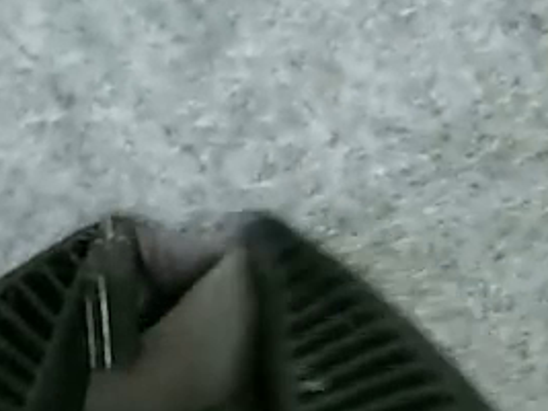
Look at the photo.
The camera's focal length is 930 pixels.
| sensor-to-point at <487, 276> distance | 0.148 metres |
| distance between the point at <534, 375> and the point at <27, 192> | 0.087 metres |
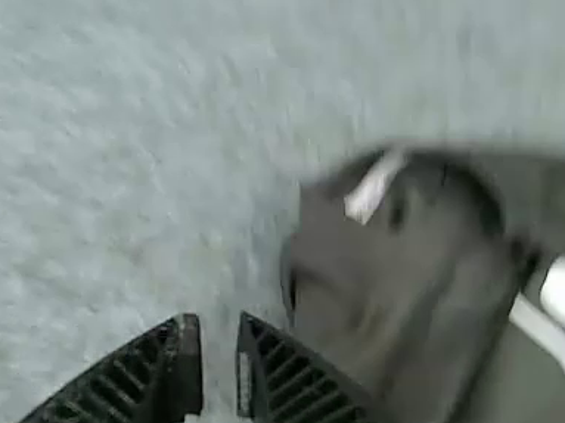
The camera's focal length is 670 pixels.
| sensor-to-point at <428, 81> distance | 0.319 metres |
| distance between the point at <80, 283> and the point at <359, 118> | 0.140 metres |
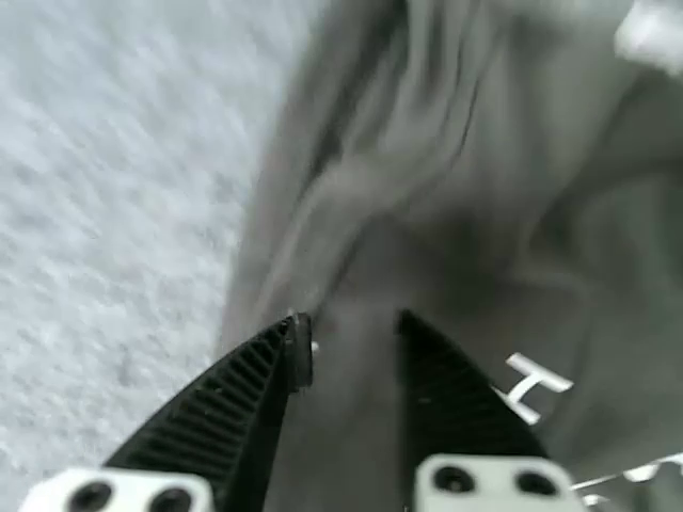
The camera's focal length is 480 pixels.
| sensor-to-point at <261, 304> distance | 0.149 metres |
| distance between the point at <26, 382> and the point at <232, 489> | 0.133 metres |
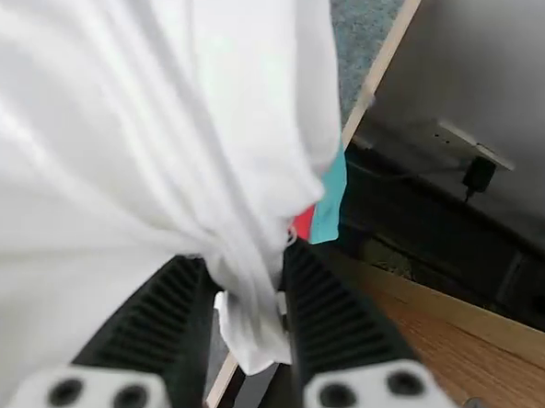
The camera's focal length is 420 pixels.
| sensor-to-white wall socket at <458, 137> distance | 0.733 metres |
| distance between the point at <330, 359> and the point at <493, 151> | 0.741 metres |
